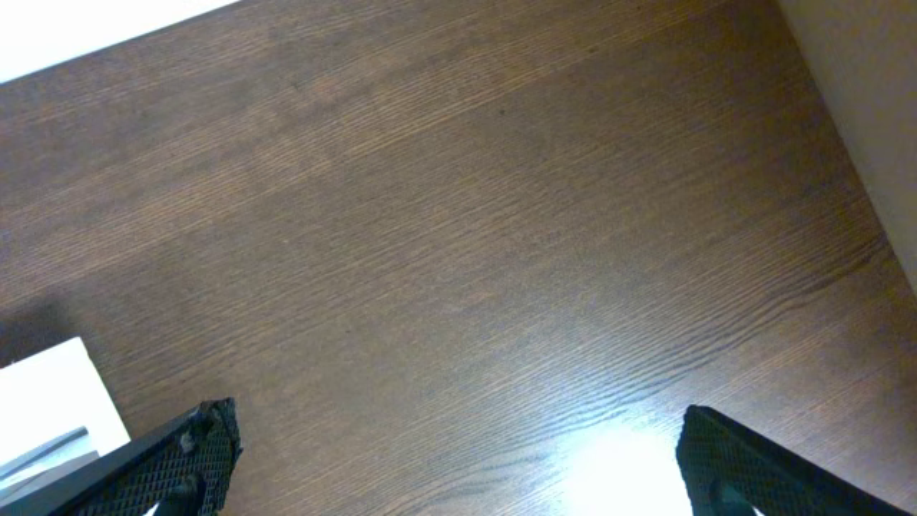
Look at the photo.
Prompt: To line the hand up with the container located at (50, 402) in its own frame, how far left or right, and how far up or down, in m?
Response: left 0.272 meters, then down 0.146 meters

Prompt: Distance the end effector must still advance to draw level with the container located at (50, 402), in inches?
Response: approximately 6.5 inches

